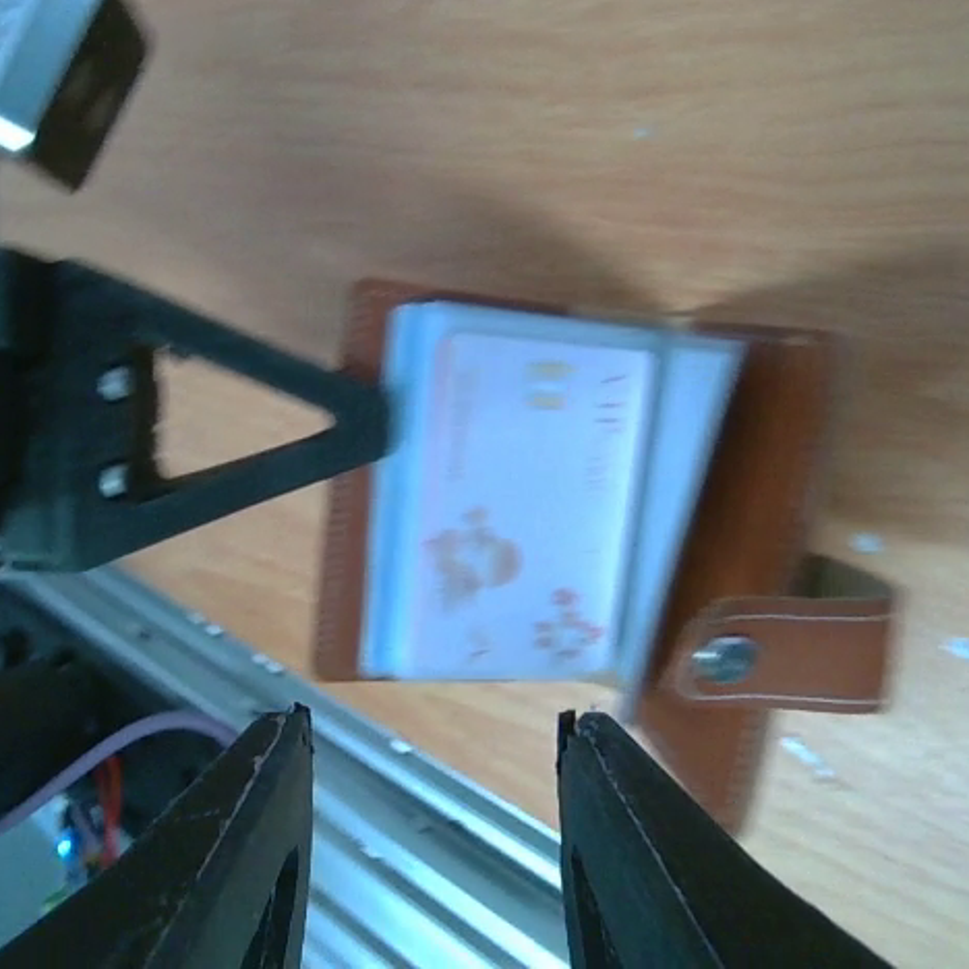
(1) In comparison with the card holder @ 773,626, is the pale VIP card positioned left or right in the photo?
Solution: Left.
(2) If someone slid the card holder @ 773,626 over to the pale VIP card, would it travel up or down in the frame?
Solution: Up.
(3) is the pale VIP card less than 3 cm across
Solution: Nope.
